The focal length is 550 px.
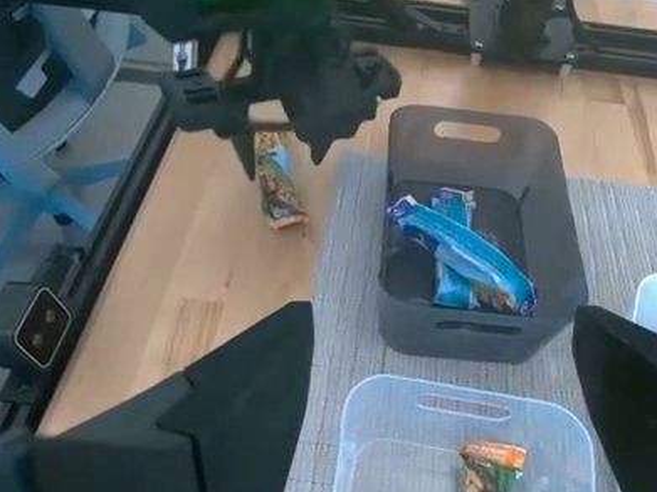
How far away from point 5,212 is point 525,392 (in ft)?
5.13

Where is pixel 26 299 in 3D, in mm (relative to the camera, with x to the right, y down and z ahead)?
(-192, 34, 370)

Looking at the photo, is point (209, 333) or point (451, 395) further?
point (209, 333)

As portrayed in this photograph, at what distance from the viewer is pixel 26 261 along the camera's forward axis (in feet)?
4.78

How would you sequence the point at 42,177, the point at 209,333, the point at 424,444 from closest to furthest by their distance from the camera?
the point at 424,444, the point at 209,333, the point at 42,177

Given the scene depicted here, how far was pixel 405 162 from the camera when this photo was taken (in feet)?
1.62

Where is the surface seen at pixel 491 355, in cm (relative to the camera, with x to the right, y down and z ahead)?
(11.9, 8.0, 38.6)

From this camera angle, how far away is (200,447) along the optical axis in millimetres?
62

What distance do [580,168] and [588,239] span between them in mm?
93

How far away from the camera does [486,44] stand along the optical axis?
0.61 m

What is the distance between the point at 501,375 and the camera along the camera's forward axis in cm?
39.4

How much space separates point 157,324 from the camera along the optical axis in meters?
0.42

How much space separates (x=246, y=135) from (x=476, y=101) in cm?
29.1

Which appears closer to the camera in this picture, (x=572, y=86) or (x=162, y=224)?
(x=162, y=224)

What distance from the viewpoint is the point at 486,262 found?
1.306 feet

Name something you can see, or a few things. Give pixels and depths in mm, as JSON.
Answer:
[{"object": "bar", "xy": [279, 180], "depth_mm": 497}]

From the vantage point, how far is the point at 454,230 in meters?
0.41

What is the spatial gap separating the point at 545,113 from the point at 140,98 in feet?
4.87
